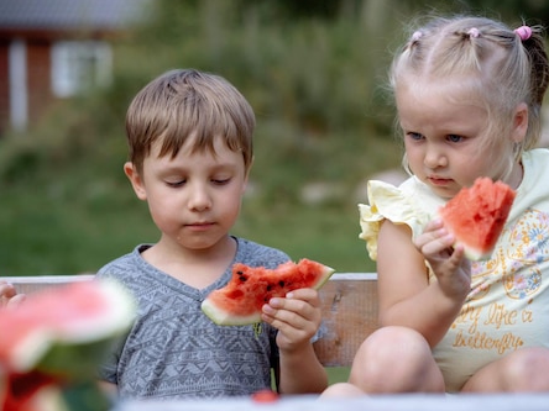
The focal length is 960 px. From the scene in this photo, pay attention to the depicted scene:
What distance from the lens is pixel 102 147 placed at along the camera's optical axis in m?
14.0

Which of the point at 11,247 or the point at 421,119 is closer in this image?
the point at 421,119

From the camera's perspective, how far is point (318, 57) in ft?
44.9

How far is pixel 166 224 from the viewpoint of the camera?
2985 millimetres

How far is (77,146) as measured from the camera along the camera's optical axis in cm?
1432

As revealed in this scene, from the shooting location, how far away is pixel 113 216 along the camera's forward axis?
12315 millimetres

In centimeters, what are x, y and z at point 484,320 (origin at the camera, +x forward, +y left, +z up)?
(290, -63, -35)

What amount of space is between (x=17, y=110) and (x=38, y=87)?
102 centimetres

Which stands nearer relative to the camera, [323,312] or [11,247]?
[323,312]

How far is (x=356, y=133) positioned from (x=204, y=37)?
3.52 meters

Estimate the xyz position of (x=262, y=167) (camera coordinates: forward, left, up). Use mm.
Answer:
(12735, 156, 508)

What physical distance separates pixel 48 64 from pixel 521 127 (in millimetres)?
30013

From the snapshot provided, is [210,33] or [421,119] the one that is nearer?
[421,119]

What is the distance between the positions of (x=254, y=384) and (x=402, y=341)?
62 centimetres

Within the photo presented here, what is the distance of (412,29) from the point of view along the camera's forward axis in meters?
3.41

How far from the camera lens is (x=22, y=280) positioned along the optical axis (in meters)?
2.90

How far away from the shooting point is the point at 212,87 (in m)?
3.14

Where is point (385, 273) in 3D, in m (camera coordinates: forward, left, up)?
(2.88, -0.33, -0.20)

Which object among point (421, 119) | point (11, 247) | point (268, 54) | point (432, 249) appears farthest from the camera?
point (268, 54)

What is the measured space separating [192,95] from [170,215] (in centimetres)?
40

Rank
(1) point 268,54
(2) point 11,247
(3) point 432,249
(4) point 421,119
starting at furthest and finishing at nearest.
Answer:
1. (1) point 268,54
2. (2) point 11,247
3. (4) point 421,119
4. (3) point 432,249

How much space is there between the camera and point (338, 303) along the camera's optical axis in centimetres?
302

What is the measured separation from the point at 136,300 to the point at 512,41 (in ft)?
4.79
